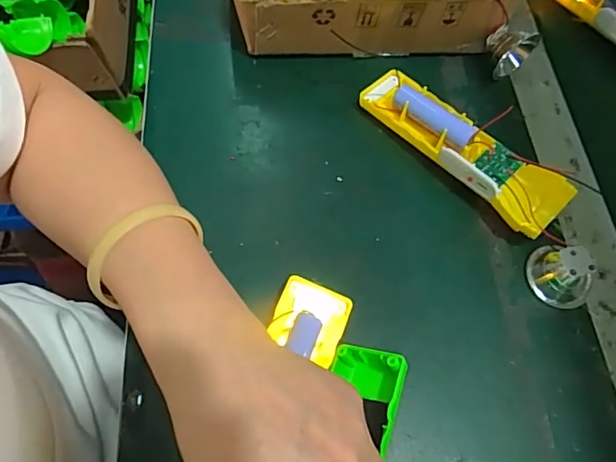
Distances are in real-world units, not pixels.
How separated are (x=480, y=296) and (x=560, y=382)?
7.0 cm

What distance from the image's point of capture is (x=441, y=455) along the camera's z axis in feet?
0.92

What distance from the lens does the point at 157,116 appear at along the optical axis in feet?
1.21

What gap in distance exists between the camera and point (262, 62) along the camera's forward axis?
405 mm

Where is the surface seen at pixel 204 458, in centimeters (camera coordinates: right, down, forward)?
(-4.1, 9.0, 19.3)

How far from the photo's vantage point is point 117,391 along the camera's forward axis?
356 mm

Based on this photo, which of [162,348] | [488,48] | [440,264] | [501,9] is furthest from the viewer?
[488,48]

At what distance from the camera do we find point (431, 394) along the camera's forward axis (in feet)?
0.98

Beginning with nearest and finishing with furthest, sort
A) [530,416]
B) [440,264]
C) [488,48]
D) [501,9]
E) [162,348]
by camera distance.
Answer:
[162,348], [530,416], [440,264], [501,9], [488,48]

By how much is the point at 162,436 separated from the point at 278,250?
13.3 centimetres

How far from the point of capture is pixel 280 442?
190mm

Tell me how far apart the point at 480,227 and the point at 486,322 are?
0.224ft

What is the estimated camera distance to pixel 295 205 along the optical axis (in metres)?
0.35

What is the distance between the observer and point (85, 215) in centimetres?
23.4

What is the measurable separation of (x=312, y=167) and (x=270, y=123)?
2.00 inches

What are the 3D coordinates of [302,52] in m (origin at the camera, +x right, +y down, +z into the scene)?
(-0.005, -0.146, 0.399)

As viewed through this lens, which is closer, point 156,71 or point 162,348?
point 162,348

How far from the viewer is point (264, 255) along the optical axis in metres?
0.33

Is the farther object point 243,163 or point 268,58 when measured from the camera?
point 268,58

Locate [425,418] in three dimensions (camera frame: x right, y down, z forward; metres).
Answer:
(0.070, 0.111, 0.290)

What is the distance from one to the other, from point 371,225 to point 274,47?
166 millimetres

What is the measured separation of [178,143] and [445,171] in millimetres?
197
